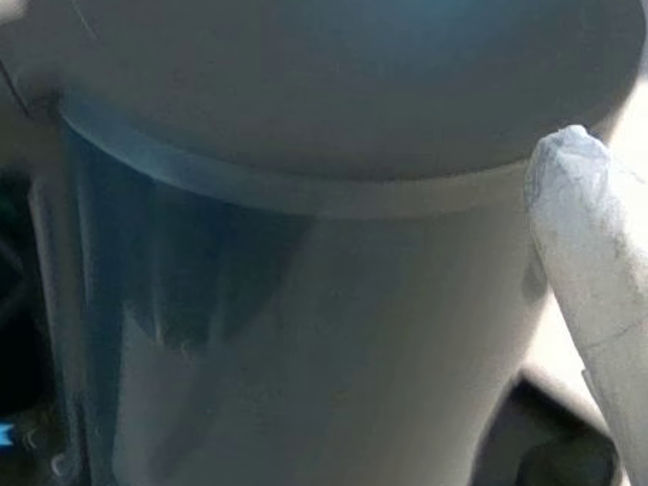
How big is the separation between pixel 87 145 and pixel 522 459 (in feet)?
0.920

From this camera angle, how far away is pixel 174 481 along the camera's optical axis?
0.722ft

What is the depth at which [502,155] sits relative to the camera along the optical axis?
0.154 metres

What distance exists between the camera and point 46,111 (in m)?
0.162

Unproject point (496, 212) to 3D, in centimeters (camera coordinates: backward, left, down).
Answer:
(-16.3, -2.7, -0.5)

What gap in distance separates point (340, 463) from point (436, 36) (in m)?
0.093

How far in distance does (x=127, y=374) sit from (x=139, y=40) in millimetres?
75

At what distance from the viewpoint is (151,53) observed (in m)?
0.163

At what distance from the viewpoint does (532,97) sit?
0.532 feet

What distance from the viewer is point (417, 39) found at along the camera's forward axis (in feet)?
0.559

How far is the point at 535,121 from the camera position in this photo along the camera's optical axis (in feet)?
0.521

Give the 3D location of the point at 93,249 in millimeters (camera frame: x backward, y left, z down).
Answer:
(-181, 46, 2)

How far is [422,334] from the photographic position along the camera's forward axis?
0.181 metres

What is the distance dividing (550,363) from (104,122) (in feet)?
1.053

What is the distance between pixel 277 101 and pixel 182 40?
2.3 cm

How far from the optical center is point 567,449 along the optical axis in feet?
1.285

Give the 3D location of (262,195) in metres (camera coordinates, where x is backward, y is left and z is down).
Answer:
(-0.151, 0.010, -0.008)
